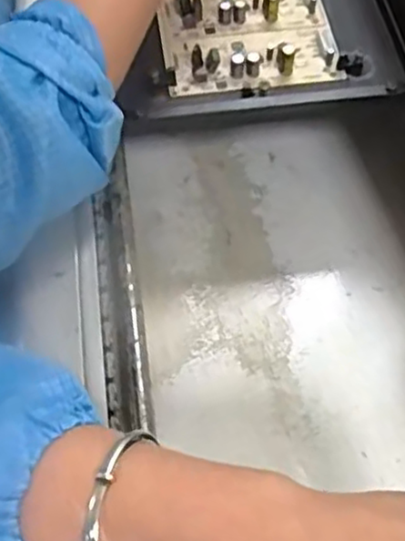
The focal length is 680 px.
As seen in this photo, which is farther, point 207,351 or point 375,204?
point 375,204

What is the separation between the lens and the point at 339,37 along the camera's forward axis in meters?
0.505

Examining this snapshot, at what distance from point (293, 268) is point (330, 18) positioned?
18.9 cm

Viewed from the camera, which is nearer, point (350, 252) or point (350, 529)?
point (350, 529)

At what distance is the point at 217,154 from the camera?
0.584 m

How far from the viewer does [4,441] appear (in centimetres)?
27.8

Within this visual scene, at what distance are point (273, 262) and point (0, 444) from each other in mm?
299

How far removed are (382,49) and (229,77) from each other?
11.5 cm

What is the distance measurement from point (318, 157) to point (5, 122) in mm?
300

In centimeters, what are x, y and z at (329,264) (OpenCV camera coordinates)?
(9.8, -0.4, 53.1)

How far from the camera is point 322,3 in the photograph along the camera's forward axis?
20.78 inches

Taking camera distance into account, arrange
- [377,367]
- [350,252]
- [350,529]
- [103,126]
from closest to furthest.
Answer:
1. [350,529]
2. [103,126]
3. [377,367]
4. [350,252]

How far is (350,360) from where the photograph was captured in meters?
0.489

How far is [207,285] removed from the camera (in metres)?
0.523

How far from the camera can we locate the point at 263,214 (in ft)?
1.822

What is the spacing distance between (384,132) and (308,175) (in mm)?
74

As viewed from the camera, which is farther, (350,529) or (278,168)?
(278,168)

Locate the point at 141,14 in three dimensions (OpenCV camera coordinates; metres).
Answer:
(-0.039, -0.163, 0.439)

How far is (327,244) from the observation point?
541 millimetres

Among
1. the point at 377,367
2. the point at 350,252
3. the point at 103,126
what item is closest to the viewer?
the point at 103,126

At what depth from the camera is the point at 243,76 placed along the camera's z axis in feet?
1.593

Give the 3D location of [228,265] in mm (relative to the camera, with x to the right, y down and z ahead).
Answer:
(20, -4, 532)

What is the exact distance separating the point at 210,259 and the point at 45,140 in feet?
0.664
